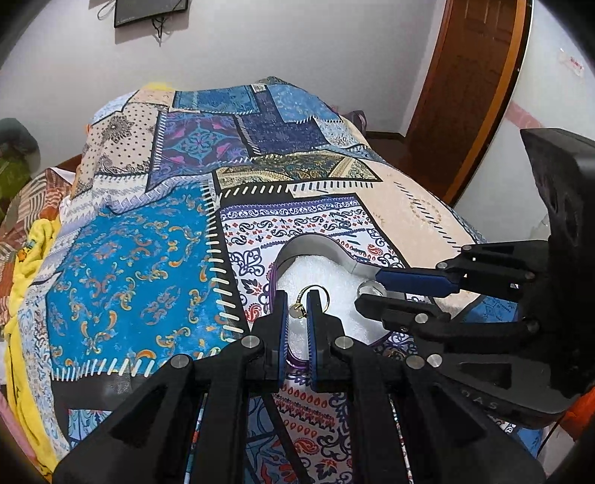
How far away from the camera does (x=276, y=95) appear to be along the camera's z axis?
1.957ft

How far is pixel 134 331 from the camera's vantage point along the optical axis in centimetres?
13.3

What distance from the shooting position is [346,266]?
17.8 cm

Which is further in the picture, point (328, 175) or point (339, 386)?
point (328, 175)

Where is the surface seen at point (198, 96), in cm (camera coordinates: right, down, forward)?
(-30.5, -44.6, 56.0)

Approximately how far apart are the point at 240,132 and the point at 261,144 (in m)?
0.075

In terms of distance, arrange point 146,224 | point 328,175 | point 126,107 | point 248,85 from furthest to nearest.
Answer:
point 248,85 > point 126,107 > point 328,175 > point 146,224

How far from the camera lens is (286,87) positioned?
0.616 metres

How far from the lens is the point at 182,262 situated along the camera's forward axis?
7.61 inches

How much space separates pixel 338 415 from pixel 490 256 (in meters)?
0.143

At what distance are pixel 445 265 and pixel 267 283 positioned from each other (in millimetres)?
135

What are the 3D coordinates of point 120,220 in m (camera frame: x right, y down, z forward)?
(-0.240, -0.028, 0.244)

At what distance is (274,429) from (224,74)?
1.458 m

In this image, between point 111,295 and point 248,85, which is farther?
point 248,85

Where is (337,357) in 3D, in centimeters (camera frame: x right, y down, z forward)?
(1.4, 4.1, 7.3)

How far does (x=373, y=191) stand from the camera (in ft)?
0.999

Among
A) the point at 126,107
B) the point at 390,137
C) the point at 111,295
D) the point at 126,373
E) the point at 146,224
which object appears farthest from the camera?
the point at 390,137

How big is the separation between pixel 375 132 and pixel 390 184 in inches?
72.61

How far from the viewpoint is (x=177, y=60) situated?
814mm

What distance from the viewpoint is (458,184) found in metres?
0.980

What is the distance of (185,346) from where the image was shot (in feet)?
0.456

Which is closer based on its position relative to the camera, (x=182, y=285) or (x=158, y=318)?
(x=158, y=318)

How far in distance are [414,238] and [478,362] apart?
0.205m
